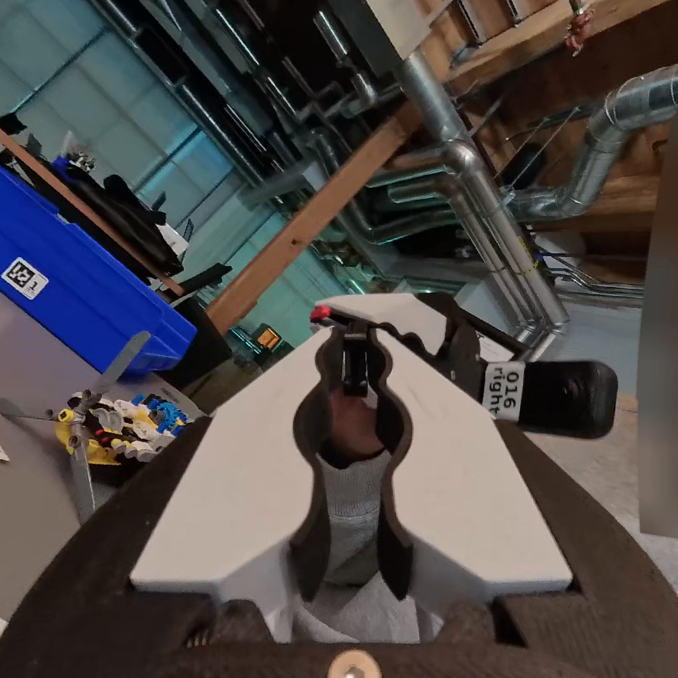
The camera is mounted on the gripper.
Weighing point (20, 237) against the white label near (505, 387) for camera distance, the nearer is the white label near (505, 387).
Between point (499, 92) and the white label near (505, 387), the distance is three hundred sixty-six centimetres.
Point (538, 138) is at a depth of three hundred forty centimetres.
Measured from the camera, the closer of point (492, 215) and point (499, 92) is point (492, 215).
